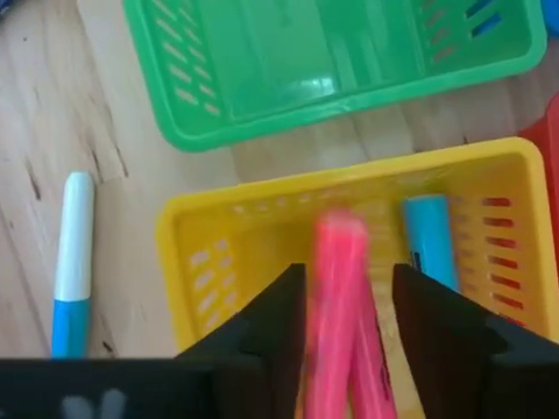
Reading the image from its left edge, does the blue marker at pixel column 429, row 238 come later than the pink marker at pixel column 340, row 304? -> yes
Would the pink marker at pixel column 340, row 304 have to shift right in the image to move horizontally toward the blue marker at pixel column 429, row 238? -> yes
